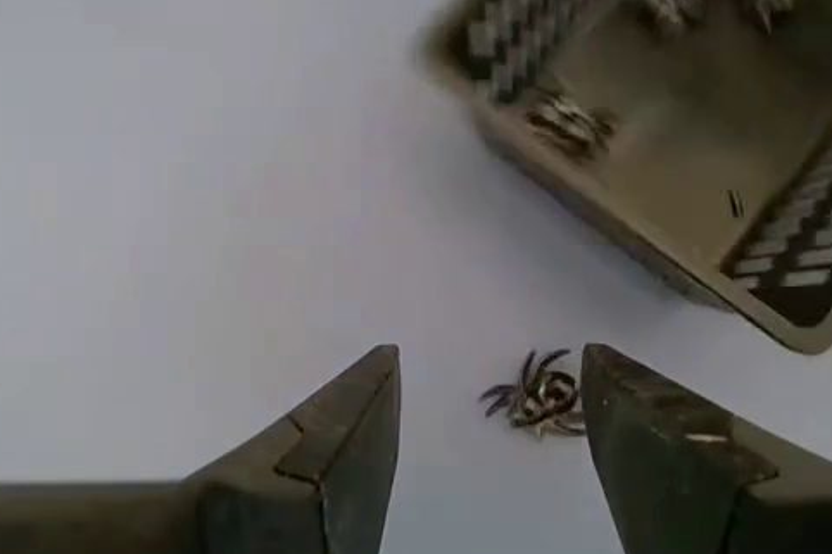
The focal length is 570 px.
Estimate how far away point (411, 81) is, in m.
0.190
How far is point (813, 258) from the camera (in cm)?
13.8
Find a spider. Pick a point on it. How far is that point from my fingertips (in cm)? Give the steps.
Where the fingertips would meet: pixel (495, 375), depth: about 10.9 cm
Spider: pixel (541, 397), depth: about 16.9 cm
Forward = object depth - fingertip depth = 16.9 - 10.9 = 6.0 cm
Right of the fingertips: about 2.0 cm
Down from the fingertips: about 1.7 cm
Distance = sqrt(forward^2 + right^2 + down^2) = sqrt(6.0^2 + 2.0^2 + 1.7^2) = 6.5 cm
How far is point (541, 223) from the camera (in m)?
0.180
